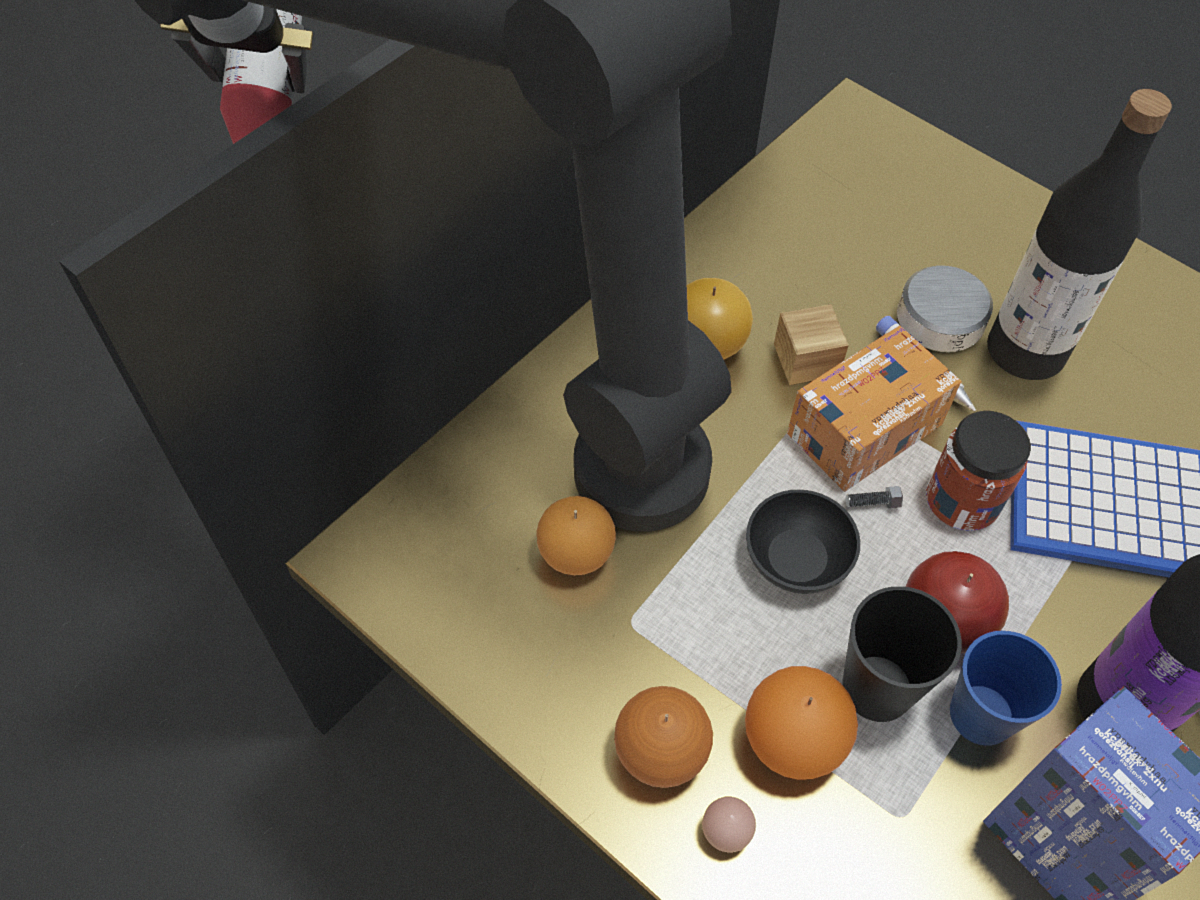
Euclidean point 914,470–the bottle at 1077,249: 9.1 in.
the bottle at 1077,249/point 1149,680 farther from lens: The bottle at 1077,249.
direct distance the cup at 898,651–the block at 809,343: 11.5 in.
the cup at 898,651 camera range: 37.9 in.
